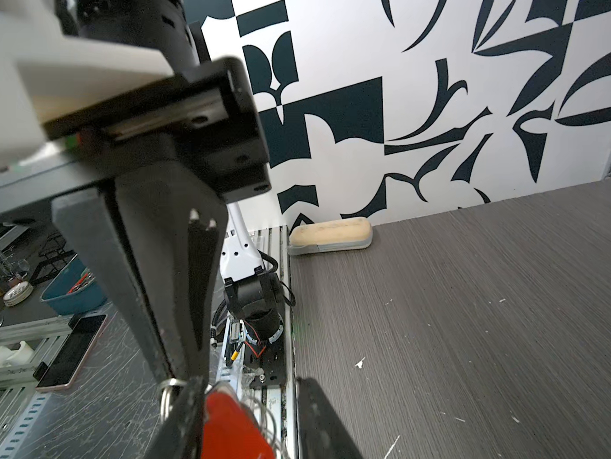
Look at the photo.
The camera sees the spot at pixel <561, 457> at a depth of 37.3 centimetres.
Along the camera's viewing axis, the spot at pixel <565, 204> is 69.4 centimetres out.
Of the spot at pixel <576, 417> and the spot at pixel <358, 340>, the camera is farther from the spot at pixel <358, 340>.
